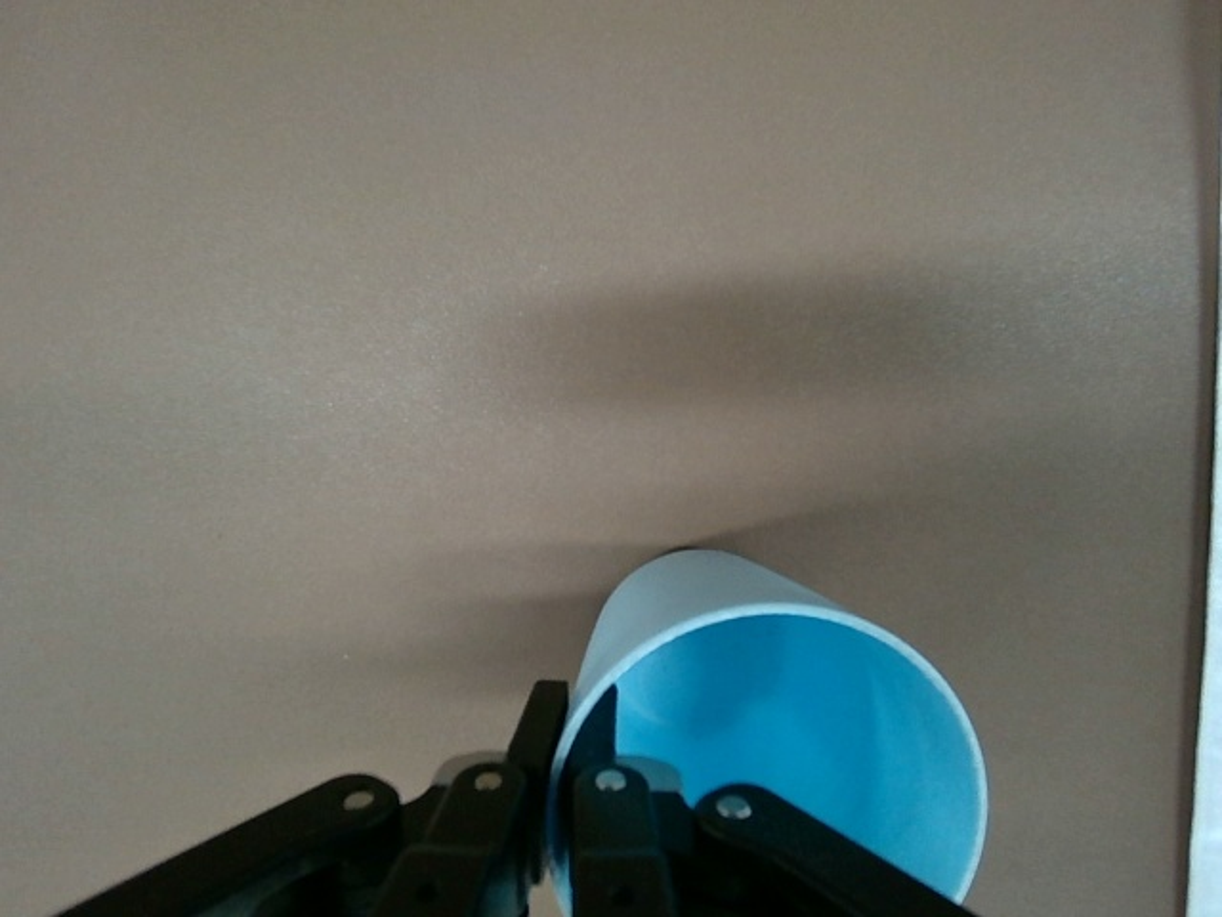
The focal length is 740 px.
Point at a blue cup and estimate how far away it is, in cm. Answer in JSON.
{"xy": [774, 738], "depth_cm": 19.8}
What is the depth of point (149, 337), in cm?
20.1
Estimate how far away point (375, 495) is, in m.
0.205
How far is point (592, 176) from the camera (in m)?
0.191
